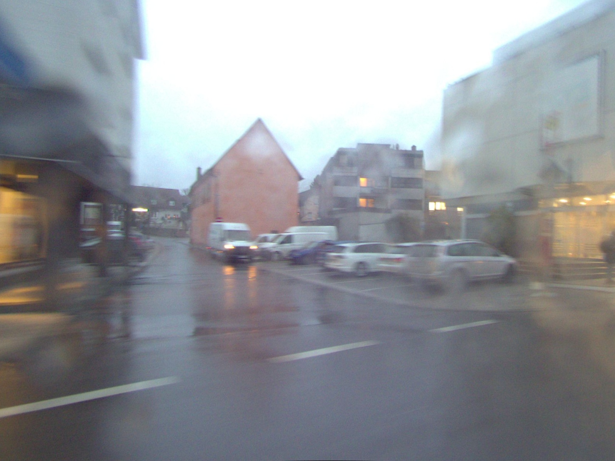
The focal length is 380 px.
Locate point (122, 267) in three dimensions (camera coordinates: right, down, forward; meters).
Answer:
(-7.80, 1.50, 16.54)

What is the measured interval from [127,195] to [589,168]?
68.1 ft

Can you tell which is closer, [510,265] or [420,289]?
[420,289]

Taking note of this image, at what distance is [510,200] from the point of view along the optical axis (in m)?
20.6

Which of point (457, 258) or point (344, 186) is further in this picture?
point (344, 186)

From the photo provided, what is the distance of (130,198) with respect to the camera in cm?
1772

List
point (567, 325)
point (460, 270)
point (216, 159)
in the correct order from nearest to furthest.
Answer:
point (460, 270) → point (567, 325) → point (216, 159)

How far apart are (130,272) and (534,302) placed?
1484cm

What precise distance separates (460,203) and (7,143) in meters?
22.6

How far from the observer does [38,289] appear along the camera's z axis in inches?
312

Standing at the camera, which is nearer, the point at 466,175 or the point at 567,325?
the point at 567,325

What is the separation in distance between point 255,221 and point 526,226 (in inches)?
947

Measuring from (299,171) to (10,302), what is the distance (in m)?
32.4

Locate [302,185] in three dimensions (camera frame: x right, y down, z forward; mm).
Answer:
(-550, -5068, 44510)

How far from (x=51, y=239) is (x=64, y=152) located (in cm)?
177

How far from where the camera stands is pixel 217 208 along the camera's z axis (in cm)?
3519

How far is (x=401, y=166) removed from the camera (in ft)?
169

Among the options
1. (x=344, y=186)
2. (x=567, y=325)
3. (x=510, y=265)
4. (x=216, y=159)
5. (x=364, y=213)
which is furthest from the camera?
(x=344, y=186)

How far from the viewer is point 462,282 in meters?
12.4

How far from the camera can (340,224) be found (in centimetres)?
4076

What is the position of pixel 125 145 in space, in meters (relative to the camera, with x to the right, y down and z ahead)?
(-7.66, -3.46, 16.61)

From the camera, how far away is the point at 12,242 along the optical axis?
10309 millimetres

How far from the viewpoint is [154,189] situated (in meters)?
51.3
